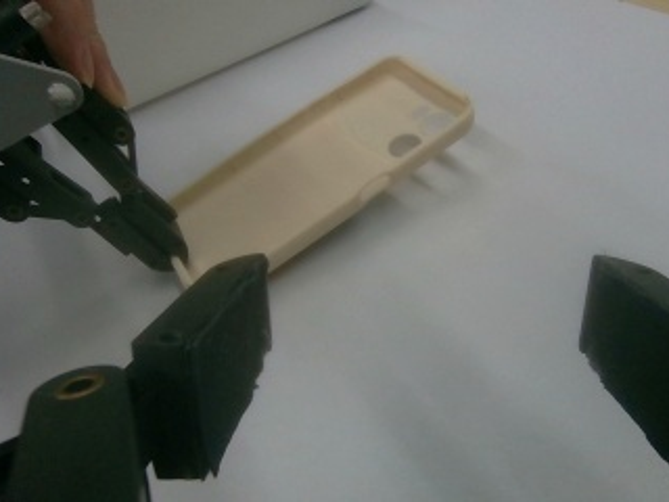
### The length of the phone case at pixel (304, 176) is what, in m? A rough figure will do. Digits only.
0.17

